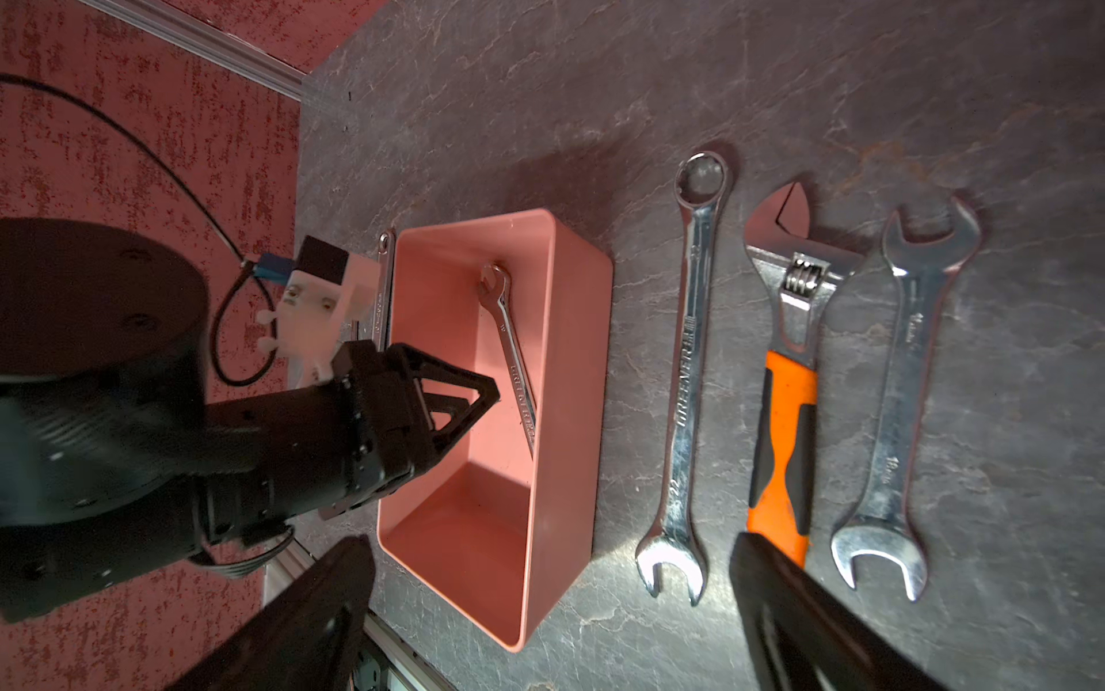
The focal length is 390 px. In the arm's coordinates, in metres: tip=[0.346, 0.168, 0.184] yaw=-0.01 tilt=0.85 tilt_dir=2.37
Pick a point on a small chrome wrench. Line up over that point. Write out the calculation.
Small chrome wrench: pixel (496, 279)
Where the gripper would land: (735, 451)
Error right in the picture ~ -0.188 m
Error up in the picture ~ 0.119 m
Picture right, in the arm's axes = (cos(yaw), sin(yaw)) = (cos(-0.01), sin(-0.01)) = (1.000, -0.010)
Picture up, in the arm's axes = (-sin(yaw), cos(yaw)) = (0.010, 1.000)
Move = error right * picture right + error up * picture up = -0.188 * (1.000, -0.010) + 0.119 * (0.010, 1.000) = (-0.187, 0.121) m
Goal = tip + move = (0.346, 0.168) + (-0.187, 0.121) = (0.159, 0.289) m
Length of the move = sqrt((-0.187)**2 + 0.121**2) = 0.223 m
Lined up to begin with (within 0.02 m)? 0.223 >= 0.02, so no
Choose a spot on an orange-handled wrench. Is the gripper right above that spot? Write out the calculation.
Orange-handled wrench: pixel (803, 269)
Where the gripper would land: (735, 451)
Error right in the picture ~ 0.039 m
Error up in the picture ~ 0.093 m
Picture right, in the arm's axes = (cos(yaw), sin(yaw)) = (cos(-0.01), sin(-0.01)) = (1.000, -0.010)
Picture up, in the arm's axes = (-sin(yaw), cos(yaw)) = (0.010, 1.000)
Move = error right * picture right + error up * picture up = 0.039 * (1.000, -0.010) + 0.093 * (0.010, 1.000) = (0.040, 0.093) m
Goal = tip + move = (0.346, 0.168) + (0.040, 0.093) = (0.386, 0.261) m
Length of the move = sqrt(0.040**2 + 0.093**2) = 0.101 m
Lined up (within 0.02 m)? 0.101 >= 0.02, so no
